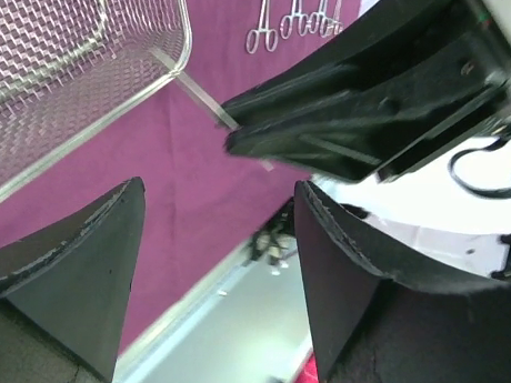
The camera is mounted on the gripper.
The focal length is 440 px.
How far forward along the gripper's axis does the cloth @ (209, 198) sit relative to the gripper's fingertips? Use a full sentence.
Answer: Only counting the approach direction, the cloth @ (209, 198) is forward of the fingertip plane by 0.191 m.
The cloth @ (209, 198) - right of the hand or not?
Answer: No.
